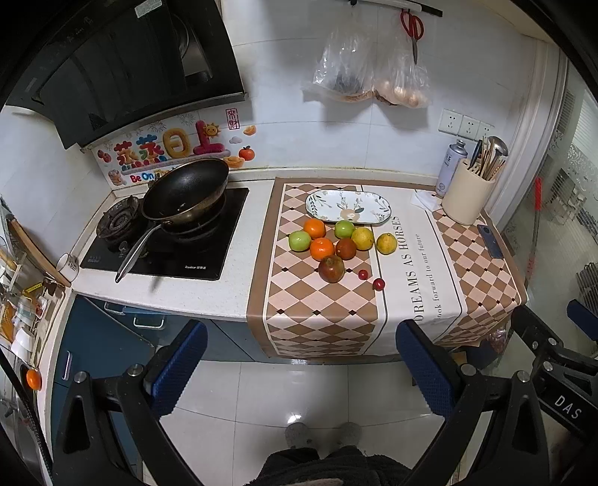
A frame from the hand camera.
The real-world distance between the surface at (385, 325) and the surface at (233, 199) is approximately 64 cm.
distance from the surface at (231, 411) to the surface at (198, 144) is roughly 126 cm
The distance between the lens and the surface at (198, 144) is 73 cm.
